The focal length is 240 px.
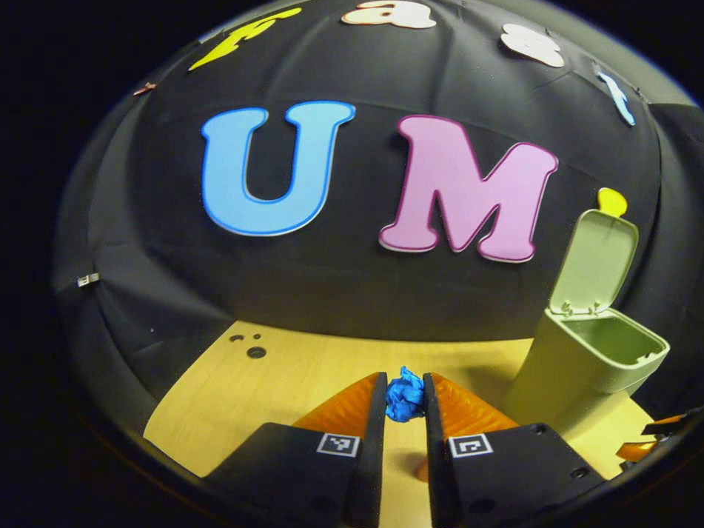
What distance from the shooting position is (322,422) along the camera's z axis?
7.5 centimetres

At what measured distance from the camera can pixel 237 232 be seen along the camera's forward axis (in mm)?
480

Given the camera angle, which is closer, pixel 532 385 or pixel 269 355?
pixel 532 385

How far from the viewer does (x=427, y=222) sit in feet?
1.434

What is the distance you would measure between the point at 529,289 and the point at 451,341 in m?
0.262

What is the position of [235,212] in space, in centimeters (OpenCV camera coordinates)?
(-25.6, -12.5, 46.0)

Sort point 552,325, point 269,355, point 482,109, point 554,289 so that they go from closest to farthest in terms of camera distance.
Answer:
1. point 552,325
2. point 554,289
3. point 482,109
4. point 269,355

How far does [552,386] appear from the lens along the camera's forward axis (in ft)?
0.616

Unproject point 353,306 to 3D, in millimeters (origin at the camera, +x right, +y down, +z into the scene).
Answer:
(2, 115, 557)

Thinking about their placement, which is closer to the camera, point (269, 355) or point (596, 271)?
point (596, 271)

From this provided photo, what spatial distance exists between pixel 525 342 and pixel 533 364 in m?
0.453

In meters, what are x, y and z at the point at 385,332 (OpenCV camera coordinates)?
(0.081, 0.201, 0.582)

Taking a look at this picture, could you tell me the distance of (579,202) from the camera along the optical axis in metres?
0.334

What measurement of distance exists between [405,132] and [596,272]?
0.446m

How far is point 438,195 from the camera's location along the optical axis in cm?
41.2

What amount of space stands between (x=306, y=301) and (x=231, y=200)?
0.318 meters

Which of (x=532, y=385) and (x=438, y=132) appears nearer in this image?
(x=532, y=385)

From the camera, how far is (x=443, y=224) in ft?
1.419

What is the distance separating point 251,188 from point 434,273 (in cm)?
43.7

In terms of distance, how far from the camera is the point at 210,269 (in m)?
0.541

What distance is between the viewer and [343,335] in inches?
24.26

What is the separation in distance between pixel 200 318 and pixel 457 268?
0.724m

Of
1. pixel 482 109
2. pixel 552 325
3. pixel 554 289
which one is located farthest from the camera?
pixel 482 109
